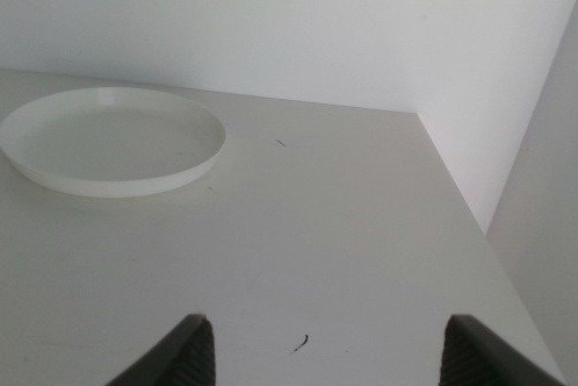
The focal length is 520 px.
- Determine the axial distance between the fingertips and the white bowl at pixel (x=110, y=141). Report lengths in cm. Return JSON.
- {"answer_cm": 37.5}
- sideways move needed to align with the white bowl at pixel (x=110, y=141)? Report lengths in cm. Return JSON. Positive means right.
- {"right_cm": -18.6}
